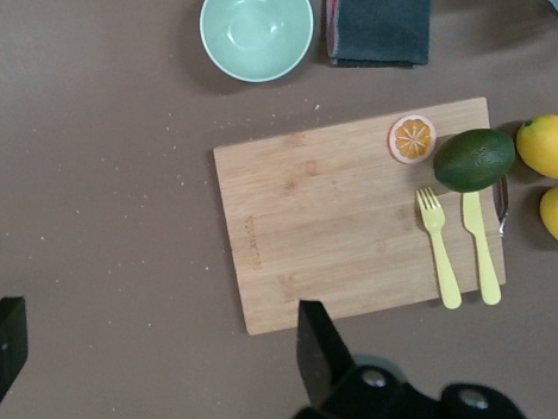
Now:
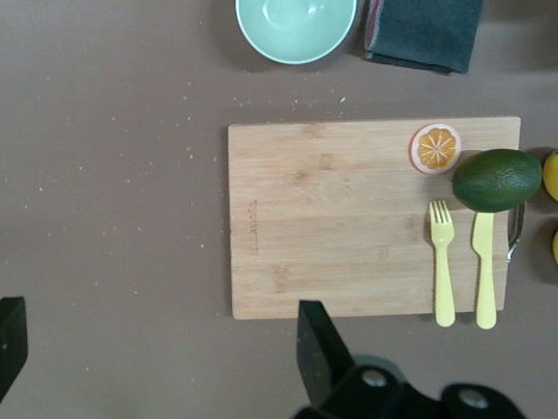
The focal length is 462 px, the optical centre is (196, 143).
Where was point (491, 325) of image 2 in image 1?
[497, 300]
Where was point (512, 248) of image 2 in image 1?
[502, 222]
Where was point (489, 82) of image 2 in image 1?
[451, 69]
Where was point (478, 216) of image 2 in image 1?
[464, 196]
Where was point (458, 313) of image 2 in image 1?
[464, 294]
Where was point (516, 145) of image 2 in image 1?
[487, 124]
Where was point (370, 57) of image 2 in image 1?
[336, 63]
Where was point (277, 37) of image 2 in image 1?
[245, 58]
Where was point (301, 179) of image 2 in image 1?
[290, 188]
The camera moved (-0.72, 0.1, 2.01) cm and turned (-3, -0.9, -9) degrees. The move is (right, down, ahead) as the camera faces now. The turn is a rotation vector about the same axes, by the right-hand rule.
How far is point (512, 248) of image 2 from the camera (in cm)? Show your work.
Match in image 1: (502, 222)
Lens distortion: small
With the camera's turn undone = (502, 222) rotated by (3, 0.9, 9) degrees = (495, 245)
Parallax in x = 495 - 512 = -17 px
Pixels from centre = 495 - 196 = 299 px
Depth = (focal length · move right - pixels from centre · move ahead) / parallax = (462 · (-0.72) - 299 · 2.01) / (-17) = (-332.64 - 600.99) / (-17) = -933.63 / (-17) = 54.9 cm
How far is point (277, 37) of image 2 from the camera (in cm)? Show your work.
Match in image 1: (245, 58)
Lens distortion: small
With the camera's turn undone = (245, 58) rotated by (3, 0.9, 9) degrees = (268, 42)
Parallax in x = 268 - 277 = -9 px, too small to triangulate
Estimated depth ≈ 49.7 cm
